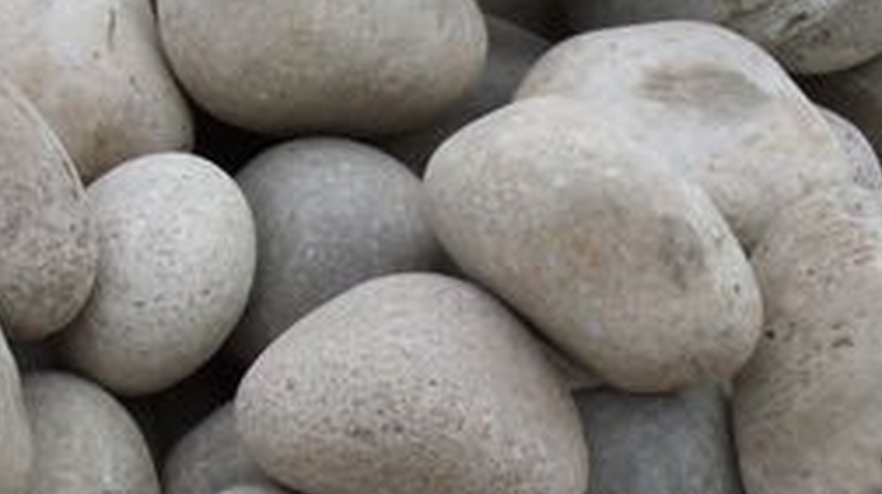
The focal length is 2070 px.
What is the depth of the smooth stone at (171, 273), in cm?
51.9
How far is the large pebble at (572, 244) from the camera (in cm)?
50.0
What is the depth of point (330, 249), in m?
0.549
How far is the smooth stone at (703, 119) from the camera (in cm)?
59.3
